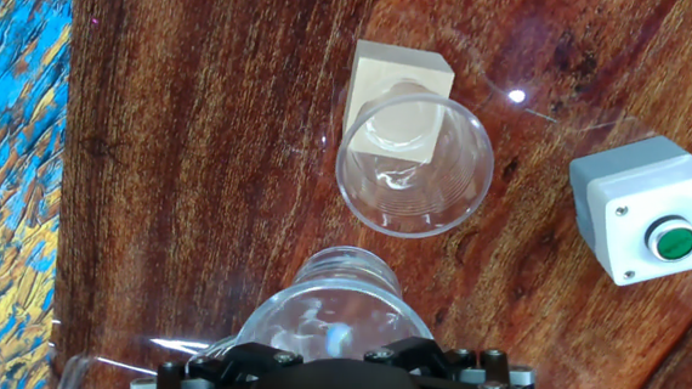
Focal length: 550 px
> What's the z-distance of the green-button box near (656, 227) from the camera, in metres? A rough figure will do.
0.36 metres
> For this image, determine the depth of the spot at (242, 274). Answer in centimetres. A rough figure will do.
48 centimetres
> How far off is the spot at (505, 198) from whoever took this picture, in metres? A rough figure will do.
0.44 metres
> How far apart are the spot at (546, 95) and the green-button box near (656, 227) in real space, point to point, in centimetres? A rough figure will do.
12 centimetres
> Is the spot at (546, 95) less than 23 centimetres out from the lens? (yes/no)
no
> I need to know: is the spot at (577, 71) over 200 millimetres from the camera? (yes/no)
yes
